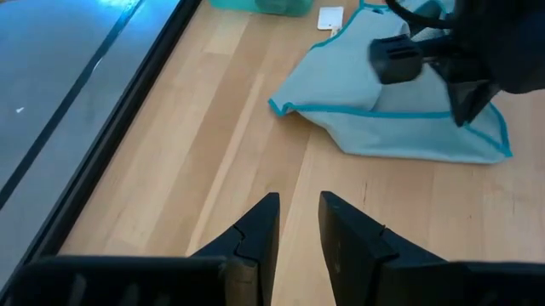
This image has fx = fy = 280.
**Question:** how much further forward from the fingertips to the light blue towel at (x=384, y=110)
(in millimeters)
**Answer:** 224 millimeters in the pointing direction.

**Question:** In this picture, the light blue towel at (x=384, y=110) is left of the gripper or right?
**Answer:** From what I can see, right.

